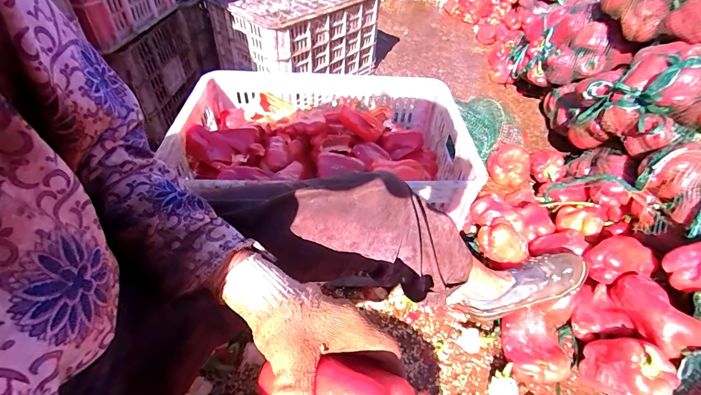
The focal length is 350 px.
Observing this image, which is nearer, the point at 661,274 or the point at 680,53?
the point at 661,274

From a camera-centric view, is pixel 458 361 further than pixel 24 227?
Yes

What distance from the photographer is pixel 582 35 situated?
3.395ft

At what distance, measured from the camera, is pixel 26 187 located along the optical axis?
173 mm

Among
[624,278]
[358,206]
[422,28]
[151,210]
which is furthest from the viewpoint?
[422,28]

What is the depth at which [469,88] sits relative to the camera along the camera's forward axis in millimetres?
1356

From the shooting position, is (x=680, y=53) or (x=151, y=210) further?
(x=680, y=53)

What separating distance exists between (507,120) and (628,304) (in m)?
0.61

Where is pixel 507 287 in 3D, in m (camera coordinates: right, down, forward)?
(0.290, 0.166, 0.639)

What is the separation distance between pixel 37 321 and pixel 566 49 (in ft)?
4.38

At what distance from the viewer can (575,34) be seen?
1.05 metres

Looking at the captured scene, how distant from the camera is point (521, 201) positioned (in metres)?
0.92

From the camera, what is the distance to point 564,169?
911mm

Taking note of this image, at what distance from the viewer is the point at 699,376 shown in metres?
0.52

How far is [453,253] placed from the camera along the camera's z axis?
0.55 metres

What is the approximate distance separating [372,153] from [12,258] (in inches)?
23.21

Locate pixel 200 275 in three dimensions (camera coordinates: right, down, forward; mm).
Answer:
(-117, 61, 268)

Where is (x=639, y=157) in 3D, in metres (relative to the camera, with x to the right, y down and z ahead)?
(0.625, -0.086, 0.747)

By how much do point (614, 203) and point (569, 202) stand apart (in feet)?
0.30

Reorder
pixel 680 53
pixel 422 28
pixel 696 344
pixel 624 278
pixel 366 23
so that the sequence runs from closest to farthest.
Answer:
pixel 696 344 → pixel 624 278 → pixel 680 53 → pixel 366 23 → pixel 422 28

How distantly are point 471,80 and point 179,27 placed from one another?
1058mm

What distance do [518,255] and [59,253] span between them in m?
0.74

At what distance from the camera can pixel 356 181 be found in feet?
1.33
